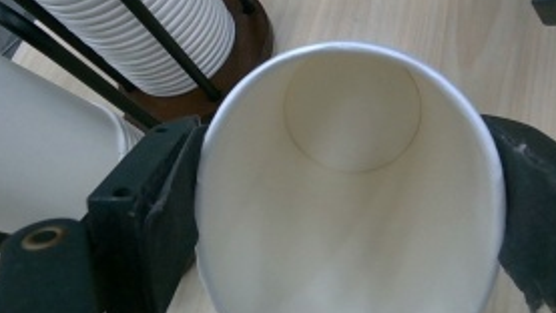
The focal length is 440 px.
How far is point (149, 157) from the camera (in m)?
0.078
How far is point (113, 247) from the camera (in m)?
0.067
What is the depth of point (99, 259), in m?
0.068
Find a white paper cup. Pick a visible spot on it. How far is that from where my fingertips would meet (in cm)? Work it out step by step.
Where the fingertips would meet: pixel (340, 141), depth ≈ 11.4 cm
White paper cup: pixel (352, 183), depth ≈ 16.0 cm
Ahead = object depth - fingertip depth = 16.0 - 11.4 = 4.6 cm
Right of the fingertips ≈ 0.8 cm
Down from the fingertips ≈ 1.8 cm
Total distance = √(ahead² + right² + down²) = √(4.6² + 0.8² + 1.8²) = 5.0 cm
